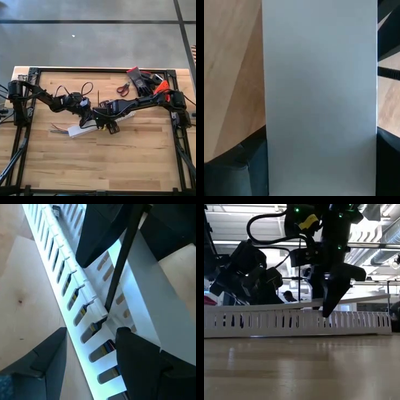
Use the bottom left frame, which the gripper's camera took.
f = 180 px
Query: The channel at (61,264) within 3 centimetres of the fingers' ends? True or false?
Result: false
